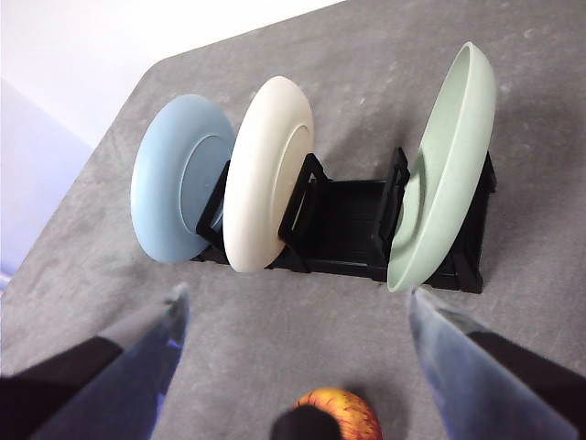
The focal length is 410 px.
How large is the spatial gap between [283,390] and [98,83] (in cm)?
111.5

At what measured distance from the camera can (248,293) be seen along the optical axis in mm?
486

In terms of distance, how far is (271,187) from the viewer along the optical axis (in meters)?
0.353

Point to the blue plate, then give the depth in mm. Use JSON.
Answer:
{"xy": [174, 179], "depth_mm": 422}

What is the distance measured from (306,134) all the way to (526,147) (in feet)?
0.715

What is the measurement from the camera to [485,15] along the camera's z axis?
1.756ft

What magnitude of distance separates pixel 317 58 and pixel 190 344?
18.84 inches

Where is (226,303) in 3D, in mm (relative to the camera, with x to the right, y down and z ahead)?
(-88, 102, 494)

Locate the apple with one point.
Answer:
(334, 415)

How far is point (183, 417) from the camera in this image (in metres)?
0.438

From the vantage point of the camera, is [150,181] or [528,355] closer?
[528,355]

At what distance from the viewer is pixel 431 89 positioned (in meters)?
0.515

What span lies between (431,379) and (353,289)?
0.309 m

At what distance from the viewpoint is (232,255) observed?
361 millimetres

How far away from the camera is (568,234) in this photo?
348 millimetres

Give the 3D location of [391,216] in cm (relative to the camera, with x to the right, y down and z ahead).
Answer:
(8.6, -0.2, 39.0)

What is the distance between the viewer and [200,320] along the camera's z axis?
500 millimetres

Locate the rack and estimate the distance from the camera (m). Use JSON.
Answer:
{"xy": [344, 225], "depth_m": 0.465}

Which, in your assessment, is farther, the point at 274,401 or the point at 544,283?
the point at 274,401

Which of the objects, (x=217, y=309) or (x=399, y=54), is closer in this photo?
(x=217, y=309)
